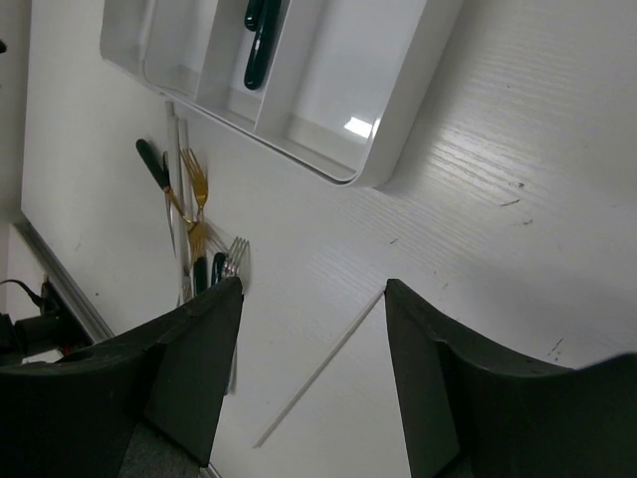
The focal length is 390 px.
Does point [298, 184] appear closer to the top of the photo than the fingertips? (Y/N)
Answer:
Y.
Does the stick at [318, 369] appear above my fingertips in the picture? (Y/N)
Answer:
N.
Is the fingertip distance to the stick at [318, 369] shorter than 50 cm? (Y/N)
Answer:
Y.
